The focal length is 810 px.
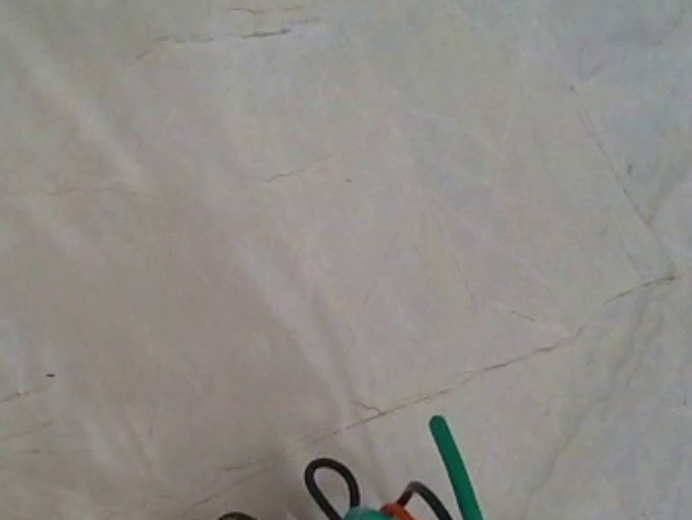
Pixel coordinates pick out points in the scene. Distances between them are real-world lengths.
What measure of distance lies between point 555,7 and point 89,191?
121 millimetres

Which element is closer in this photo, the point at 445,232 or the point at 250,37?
the point at 250,37

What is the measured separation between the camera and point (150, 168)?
0.146 metres

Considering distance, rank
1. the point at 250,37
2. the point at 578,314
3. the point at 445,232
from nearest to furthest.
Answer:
the point at 250,37
the point at 445,232
the point at 578,314

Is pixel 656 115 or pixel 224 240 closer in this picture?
pixel 224 240

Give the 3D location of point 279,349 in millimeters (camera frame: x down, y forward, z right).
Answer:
(18, 158, -13)

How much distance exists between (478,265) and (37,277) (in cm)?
9.7

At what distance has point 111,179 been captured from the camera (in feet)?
0.465

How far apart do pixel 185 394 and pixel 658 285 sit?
5.20 inches

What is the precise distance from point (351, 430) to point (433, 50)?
0.273 feet

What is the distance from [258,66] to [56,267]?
0.055 metres

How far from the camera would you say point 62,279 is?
13.6 centimetres

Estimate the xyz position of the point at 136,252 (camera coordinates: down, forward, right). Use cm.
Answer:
(-0.1, 14.3, -3.8)

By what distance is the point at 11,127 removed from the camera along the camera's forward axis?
0.436 ft

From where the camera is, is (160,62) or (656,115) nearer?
(160,62)

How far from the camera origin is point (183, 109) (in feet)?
0.491

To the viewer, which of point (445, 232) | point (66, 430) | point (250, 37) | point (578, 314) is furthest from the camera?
point (578, 314)

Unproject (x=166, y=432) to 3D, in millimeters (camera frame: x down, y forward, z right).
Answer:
(32, 144, -33)

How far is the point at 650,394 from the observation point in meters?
0.214

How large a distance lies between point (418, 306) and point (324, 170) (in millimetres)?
36

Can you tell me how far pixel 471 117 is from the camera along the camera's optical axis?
7.32 inches

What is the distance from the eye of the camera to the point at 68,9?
139mm

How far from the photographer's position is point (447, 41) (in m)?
0.183
